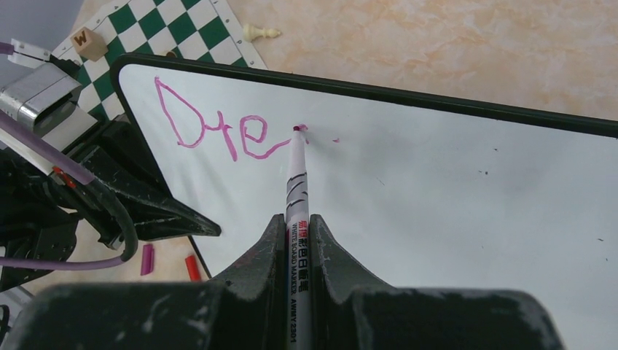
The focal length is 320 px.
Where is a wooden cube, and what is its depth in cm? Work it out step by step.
Position in the image: (90, 42)
Endpoints: (76, 53), (101, 35)
Size in the image = sqrt((101 - 76)^2 + (53 - 35)^2) = 31 px
Real size: about 4.3 cm
Distance from the camera = focal length * real size / size in the image = 320 * 4.3 / 31 = 44.4 cm
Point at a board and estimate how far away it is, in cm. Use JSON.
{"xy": [452, 211], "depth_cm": 19.2}
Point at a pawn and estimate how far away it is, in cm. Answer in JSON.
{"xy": [260, 31], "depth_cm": 41.9}
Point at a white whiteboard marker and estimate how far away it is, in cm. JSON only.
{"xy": [297, 182], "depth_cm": 14.0}
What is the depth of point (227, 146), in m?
0.203
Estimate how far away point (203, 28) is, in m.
0.443
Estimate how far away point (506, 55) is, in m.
0.357
